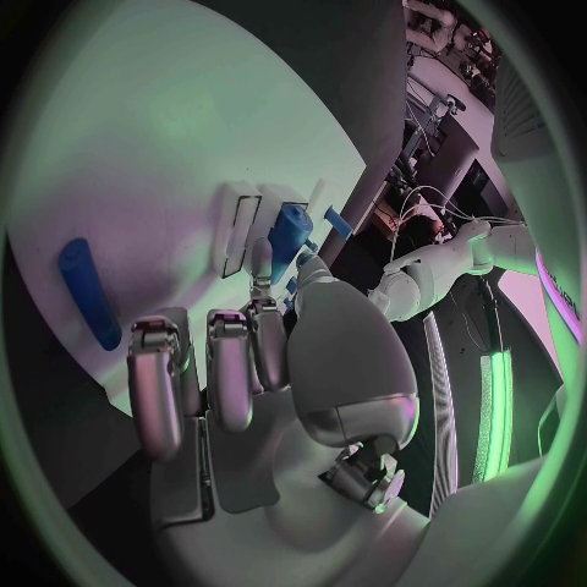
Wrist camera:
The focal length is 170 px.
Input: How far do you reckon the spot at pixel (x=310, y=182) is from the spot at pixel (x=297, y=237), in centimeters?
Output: 6.7 centimeters
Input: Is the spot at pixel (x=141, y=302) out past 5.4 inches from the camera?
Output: No
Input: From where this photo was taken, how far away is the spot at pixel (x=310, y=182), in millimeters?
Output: 150 millimeters
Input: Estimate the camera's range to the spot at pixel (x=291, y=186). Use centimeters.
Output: 13.3 centimeters
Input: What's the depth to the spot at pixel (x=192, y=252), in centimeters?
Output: 9.3 centimeters
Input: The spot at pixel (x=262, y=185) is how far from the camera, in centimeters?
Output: 10.6 centimeters
